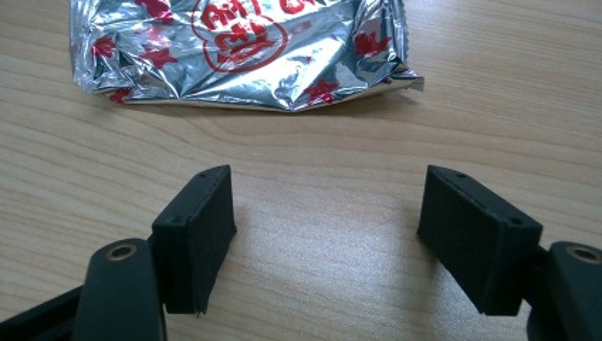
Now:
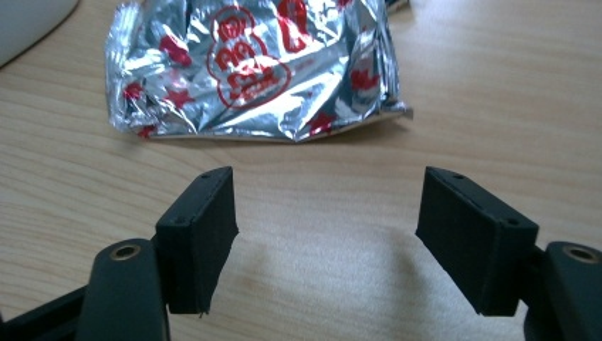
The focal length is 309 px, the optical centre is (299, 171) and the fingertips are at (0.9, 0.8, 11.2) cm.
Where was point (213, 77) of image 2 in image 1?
[198, 36]
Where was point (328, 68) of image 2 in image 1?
[329, 31]
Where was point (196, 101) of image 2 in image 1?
[179, 62]
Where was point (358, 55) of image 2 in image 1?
[364, 16]
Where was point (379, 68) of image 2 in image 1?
[388, 31]
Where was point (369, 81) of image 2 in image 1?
[377, 45]
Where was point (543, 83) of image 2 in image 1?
[558, 58]
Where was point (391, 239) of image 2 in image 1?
[398, 221]
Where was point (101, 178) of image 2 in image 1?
[65, 147]
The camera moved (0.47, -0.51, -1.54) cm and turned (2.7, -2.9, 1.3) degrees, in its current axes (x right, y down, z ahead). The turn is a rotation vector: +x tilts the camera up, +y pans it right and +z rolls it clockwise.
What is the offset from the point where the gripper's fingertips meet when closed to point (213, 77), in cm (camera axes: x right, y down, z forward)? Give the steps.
Match in image 1: (198, 36)
Lens distortion: small
With the camera's turn undone = (198, 36) rotated by (-2.7, 2.9, -1.3) degrees = (214, 57)
Shift in y = 57 − 77 = -20 px
Pixels from centre = 57 − 171 = -114 px
Depth = (focal length × move down − pixels from centre × move ahead) ÷ shift = (309 × (-0.51) − (-114) × (-1.54)) ÷ (-20) = (-157.59 − 175.56) ÷ (-20) = -333.15 ÷ (-20) = 16.7 cm
Right of the camera = (x − centre x) × depth ÷ focal length = (213 − 299) × 16.7 ÷ 309 = -4.6 cm
Down from the camera = (y − centre y) × depth ÷ focal length = (77 − 171) × 16.7 ÷ 309 = -5.1 cm
From the fingertips = (right, down, depth) − fingertips = (-4.6, -5.1, 16.7) − (0.9, 0.8, 11.2) = (-5.5, -5.9, 5.5) cm
Between the fingers? no
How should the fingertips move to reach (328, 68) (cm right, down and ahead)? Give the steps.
Match in image 1: (329, 31)
Lens distortion: small, but there's too little parallax to triangulate reliably
Estimated depth ≈ 16.0 cm
Right of the camera = (x − centre x) × depth ÷ focal length = (328 − 299) × 16.0 ÷ 309 = 1.5 cm
Down from the camera = (y − centre y) × depth ÷ focal length = (68 − 171) × 16.0 ÷ 309 = -5.3 cm
From the fingertips = (right, down, depth) − fingertips = (1.5, -5.3, 16.0) − (0.9, 0.8, 11.2) = (0.6, -6.1, 4.8) cm
Between the fingers? no
